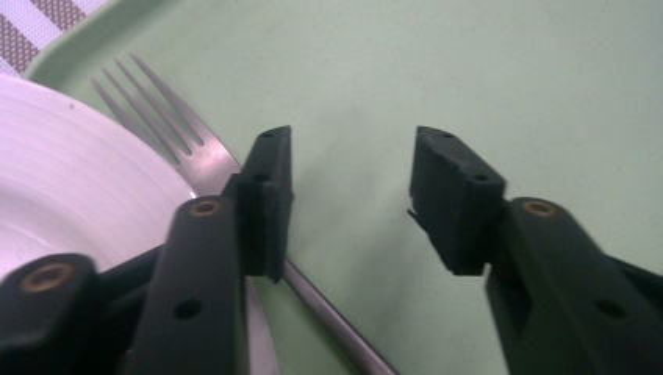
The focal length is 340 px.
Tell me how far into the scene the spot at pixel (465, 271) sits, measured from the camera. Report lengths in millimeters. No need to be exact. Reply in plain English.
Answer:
Along the camera's viewing axis, the spot at pixel (465, 271) is 85 mm out.
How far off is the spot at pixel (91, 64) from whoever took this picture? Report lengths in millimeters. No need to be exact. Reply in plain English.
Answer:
The spot at pixel (91, 64) lies at roughly 130 mm from the camera.
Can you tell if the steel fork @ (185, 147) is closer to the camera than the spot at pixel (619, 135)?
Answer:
Yes
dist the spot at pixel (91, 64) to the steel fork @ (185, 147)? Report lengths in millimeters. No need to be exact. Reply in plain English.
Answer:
The straight-line distance between the spot at pixel (91, 64) and the steel fork @ (185, 147) is 50 mm.
